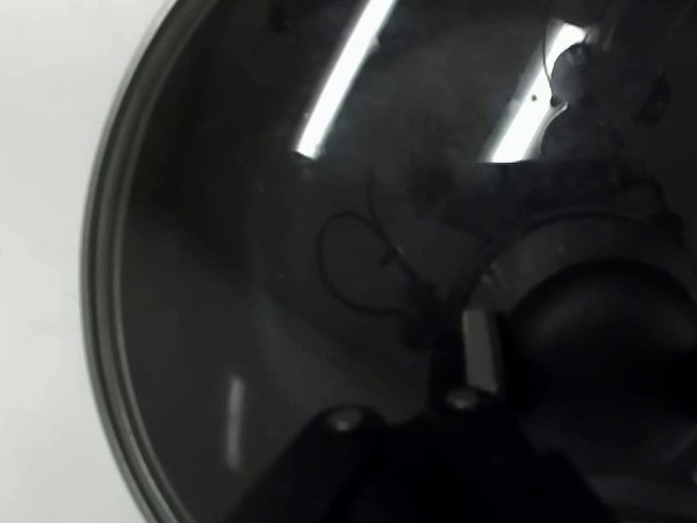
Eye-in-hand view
* **estimated depth of the knob at (609, 315):** 15.5 cm
* **estimated depth of the spot at (258, 455):** 24.0 cm
* **estimated depth of the spot at (42, 107):** 33.4 cm
* **estimated depth of the spot at (37, 77):** 33.3 cm
* **estimated depth of the spot at (524, 332):** 16.0 cm
* **estimated depth of the spot at (306, 404):** 24.8 cm
* **the spot at (171, 472) depth from viewpoint:** 22.3 cm
* **camera depth of the spot at (620, 318):** 15.4 cm
